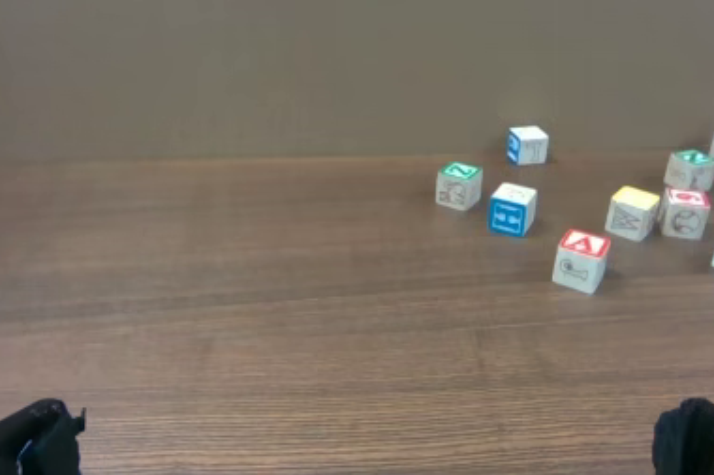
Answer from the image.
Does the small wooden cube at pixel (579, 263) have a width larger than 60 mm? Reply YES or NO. NO.
